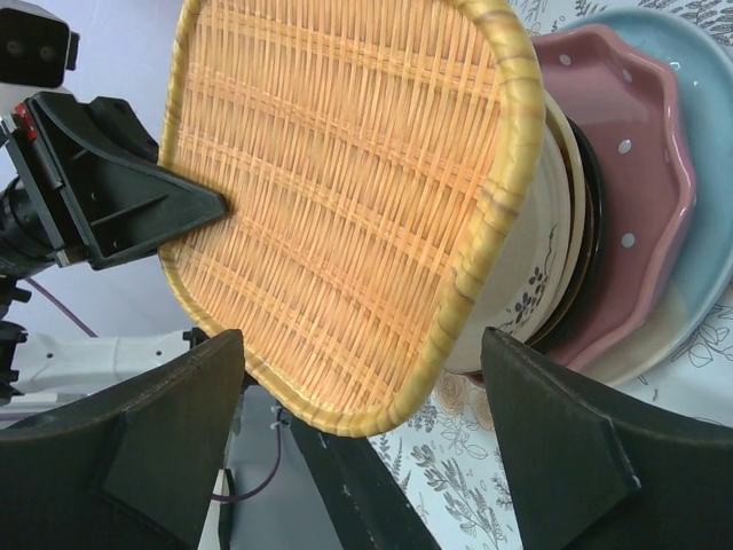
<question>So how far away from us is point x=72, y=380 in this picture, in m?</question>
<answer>Roughly 0.529 metres</answer>
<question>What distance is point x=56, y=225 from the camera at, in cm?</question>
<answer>Roughly 25.1 centimetres</answer>
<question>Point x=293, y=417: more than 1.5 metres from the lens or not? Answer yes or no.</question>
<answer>No</answer>
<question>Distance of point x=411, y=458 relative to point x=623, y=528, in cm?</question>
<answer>Roughly 31.6 centimetres</answer>
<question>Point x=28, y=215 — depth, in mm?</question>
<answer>Roughly 271 millimetres</answer>
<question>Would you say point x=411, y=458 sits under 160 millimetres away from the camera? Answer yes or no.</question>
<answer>No</answer>
